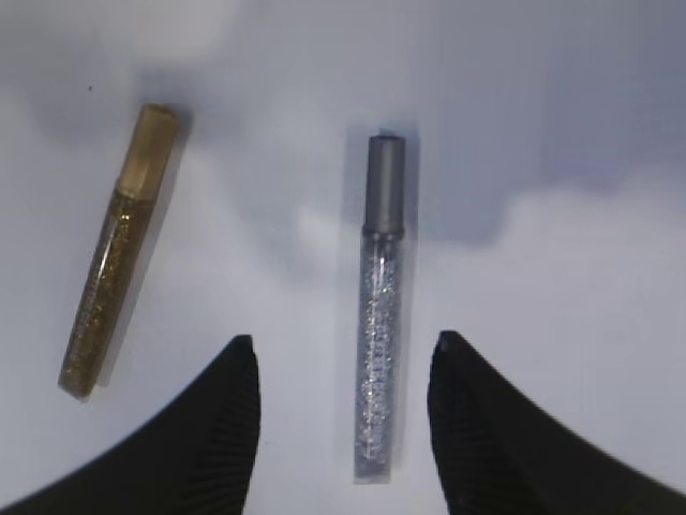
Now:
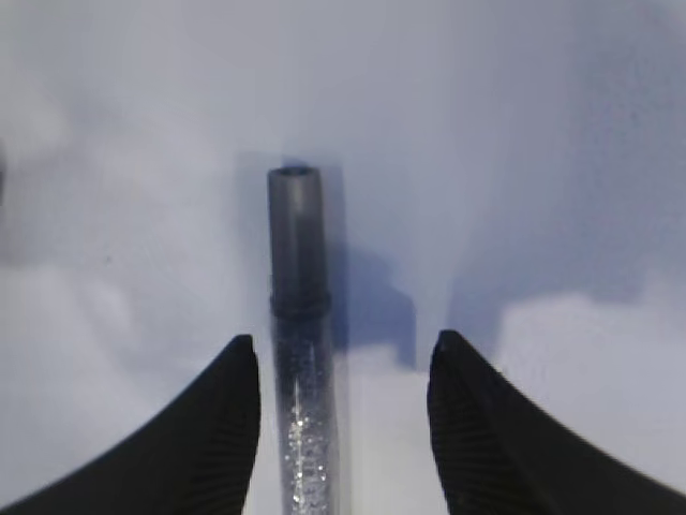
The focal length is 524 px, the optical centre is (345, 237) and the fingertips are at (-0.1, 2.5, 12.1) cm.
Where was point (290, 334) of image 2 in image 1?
[374, 252]
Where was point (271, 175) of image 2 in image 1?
[372, 139]
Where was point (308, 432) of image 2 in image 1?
[380, 324]
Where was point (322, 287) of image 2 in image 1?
[399, 220]
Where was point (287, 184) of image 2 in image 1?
[382, 146]
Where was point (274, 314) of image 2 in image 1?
[365, 236]
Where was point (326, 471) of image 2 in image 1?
[391, 355]
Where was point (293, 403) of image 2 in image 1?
[371, 300]
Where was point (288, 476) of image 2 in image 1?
[362, 358]
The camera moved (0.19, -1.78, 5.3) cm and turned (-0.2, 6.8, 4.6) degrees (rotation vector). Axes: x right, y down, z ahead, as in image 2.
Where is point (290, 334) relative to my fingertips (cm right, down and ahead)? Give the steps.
Same point in image 1: (374, 252)
Lens distortion: small
Without the rotation = (374, 252) rotated by (0.2, -6.8, -4.6) degrees = (313, 250)
Shift in y = 250 - 334 = -84 px
Pixels from centre = 250 - 237 = 13 px
Depth = (focal length * move down - pixels from centre * move ahead) / shift = (524 * (-1.78) - 13 * 5.3) / (-84) = (-932.72 - 68.9) / (-84) = -1001.62 / (-84) = 11.9 cm
Right of the camera = (x - centre x) * depth / focal length = (290 - 345) * 11.9 / 524 = -1.2 cm
Down from the camera = (y - centre y) * depth / focal length = (334 - 237) * 11.9 / 524 = 2.2 cm
From the fingertips = (right, down, depth) - fingertips = (-1.2, 2.2, 11.9) - (-0.1, 2.5, 12.1) = (-1.1, -0.3, -0.2) cm
Between the fingers? yes
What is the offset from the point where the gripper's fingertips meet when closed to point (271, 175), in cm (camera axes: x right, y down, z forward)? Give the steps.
Same point in image 1: (372, 139)
Lens distortion: small
Without the rotation = (372, 139) rotated by (0.2, -6.8, -4.6) degrees = (302, 138)
Shift in y = 138 - 175 = -37 px
Pixels from centre = 138 - 237 = -99 px
Depth = (focal length * move down - pixels from centre * move ahead) / shift = (524 * (-1.78) - (-99) * 5.3) / (-37) = (-932.72 - (-524.7)) / (-37) = -408.02 / (-37) = 11.0 cm
Right of the camera = (x - centre x) * depth / focal length = (271 - 345) * 11.0 / 524 = -1.6 cm
Down from the camera = (y - centre y) * depth / focal length = (175 - 237) * 11.0 / 524 = -1.3 cm
From the fingertips = (right, down, depth) - fingertips = (-1.6, -1.3, 11.0) - (-0.1, 2.5, 12.1) = (-1.5, -3.8, -1.1) cm
Between the fingers? no
